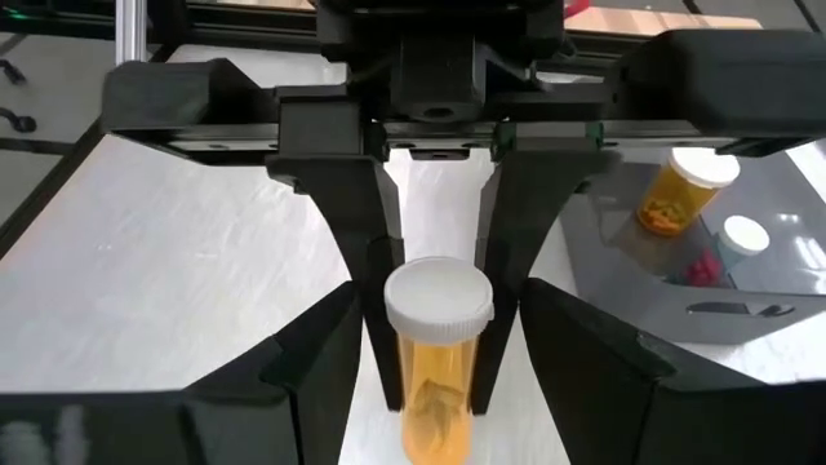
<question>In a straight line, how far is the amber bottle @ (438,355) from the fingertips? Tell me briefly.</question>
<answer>The distance from the fingertips to the amber bottle @ (438,355) is 1.4 centimeters.</answer>
